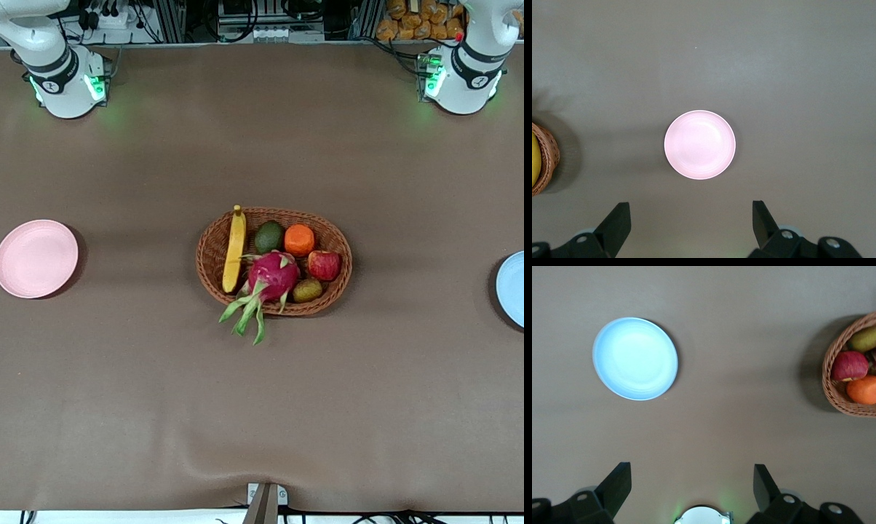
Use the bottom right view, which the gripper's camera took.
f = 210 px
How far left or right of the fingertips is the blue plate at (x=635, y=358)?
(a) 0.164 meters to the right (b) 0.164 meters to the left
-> b
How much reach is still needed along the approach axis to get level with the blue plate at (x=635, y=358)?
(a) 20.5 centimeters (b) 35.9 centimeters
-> b
